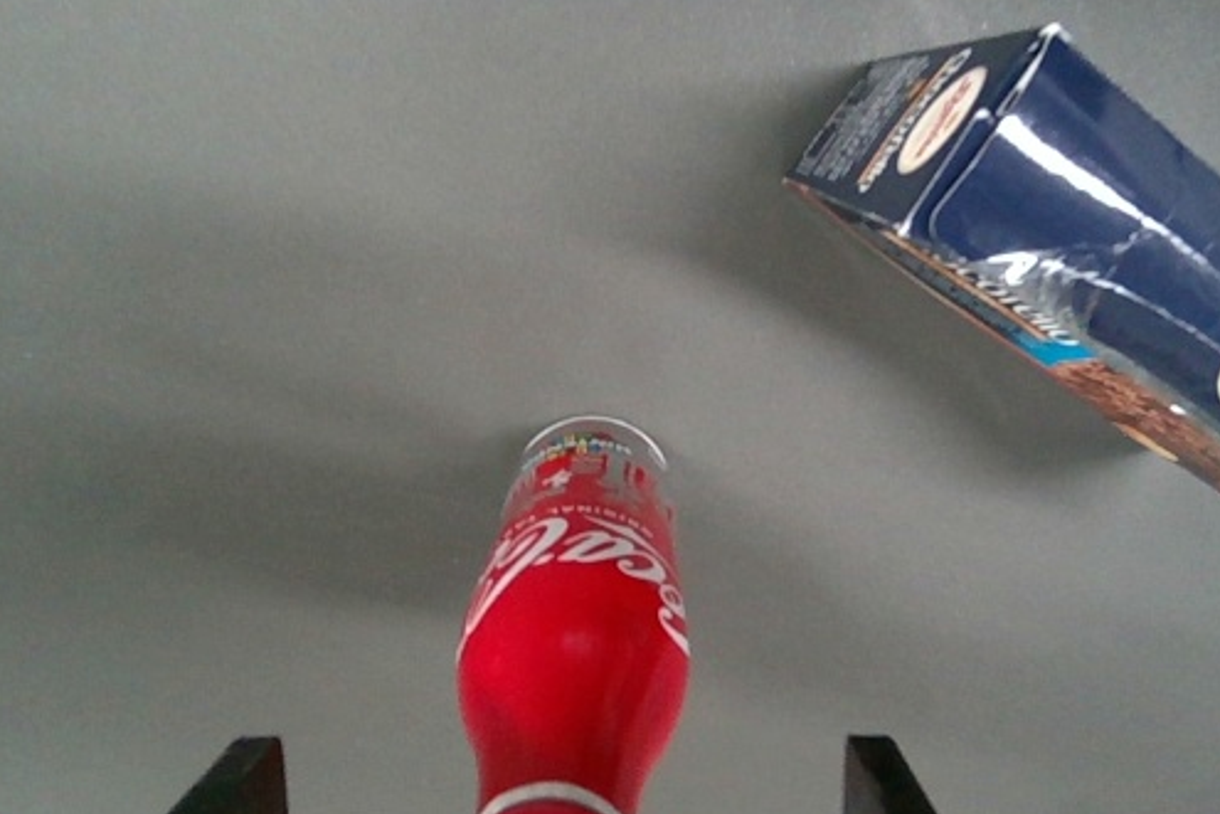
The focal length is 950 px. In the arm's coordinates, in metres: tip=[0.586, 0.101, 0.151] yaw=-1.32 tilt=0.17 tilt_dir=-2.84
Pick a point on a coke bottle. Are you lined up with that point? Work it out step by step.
Coke bottle: at (573, 635)
Going straight down, the gripper lands at: (564, 648)
Gap right in the picture ≈ 0.001 m
Gap up in the picture ≈ 0.000 m
Picture right, in the arm's axes = (cos(yaw), sin(yaw)) = (cos(-1.32), sin(-1.32)) = (0.248, -0.969)
Picture up, in the arm's axes = (-sin(yaw), cos(yaw)) = (0.969, 0.248)
Move = gap right × picture right + gap up × picture up = 0.001 × (0.248, -0.969) + 0.000 × (0.969, 0.248) = (0.000, -0.001) m
New position = tip + move = (0.586, 0.101) + (0.000, -0.001) = (0.586, 0.100) m
Length of the move = √(0.000² + (-0.001)²) = 0.001 m
Lined up (within 0.02 m)? 0.001 < 0.02, so yes
